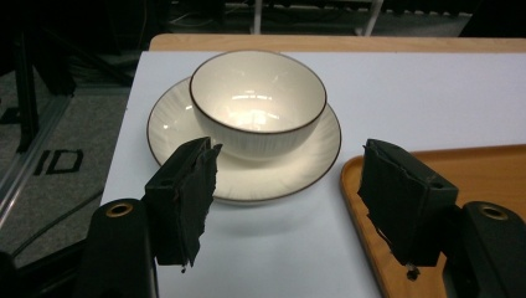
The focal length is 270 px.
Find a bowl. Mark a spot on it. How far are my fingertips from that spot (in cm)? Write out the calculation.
Where the fingertips would meet: pixel (286, 167), depth ≈ 11.4 cm
Bowl: pixel (258, 94), depth ≈ 28.2 cm
Forward = object depth - fingertip depth = 28.2 - 11.4 = 16.8 cm
Right of the fingertips ≈ -1.4 cm
Down from the fingertips ≈ -6.4 cm
Total distance = √(forward² + right² + down²) = √(16.8² + (-1.4)² + (-6.4)²) = 18.0 cm
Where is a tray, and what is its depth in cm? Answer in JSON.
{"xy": [484, 170], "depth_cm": 28.0}
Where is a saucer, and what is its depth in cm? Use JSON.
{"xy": [254, 181], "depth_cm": 24.0}
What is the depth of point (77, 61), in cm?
123.0
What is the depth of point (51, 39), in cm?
107.0
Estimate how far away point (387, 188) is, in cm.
8.5
